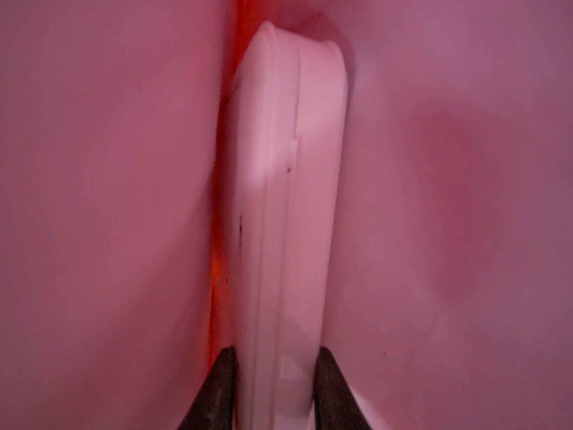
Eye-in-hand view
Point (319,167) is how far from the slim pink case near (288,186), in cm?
1.1
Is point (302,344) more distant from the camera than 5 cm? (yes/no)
yes
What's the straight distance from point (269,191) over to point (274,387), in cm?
5.8
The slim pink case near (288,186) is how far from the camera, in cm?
7.1
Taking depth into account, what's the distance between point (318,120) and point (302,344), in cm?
6.3
